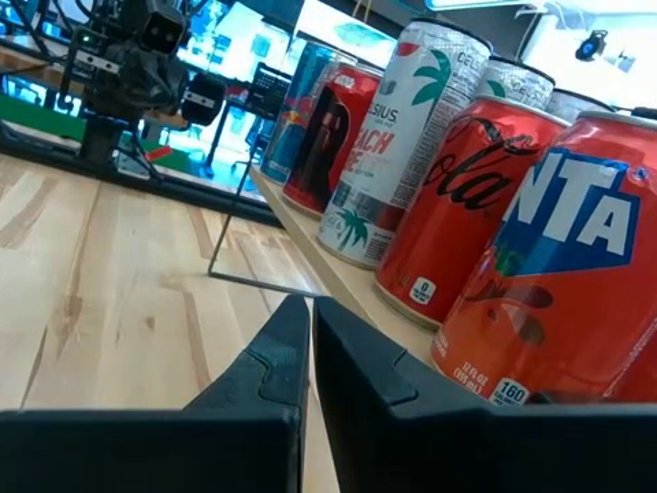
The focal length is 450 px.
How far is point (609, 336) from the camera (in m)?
0.151
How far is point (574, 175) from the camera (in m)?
0.154
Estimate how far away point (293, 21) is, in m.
3.770
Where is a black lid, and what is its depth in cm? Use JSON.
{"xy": [500, 59], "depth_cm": 28.1}
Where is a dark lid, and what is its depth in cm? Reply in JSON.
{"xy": [570, 93], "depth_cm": 29.8}
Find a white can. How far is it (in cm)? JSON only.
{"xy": [515, 81], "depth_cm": 27.5}
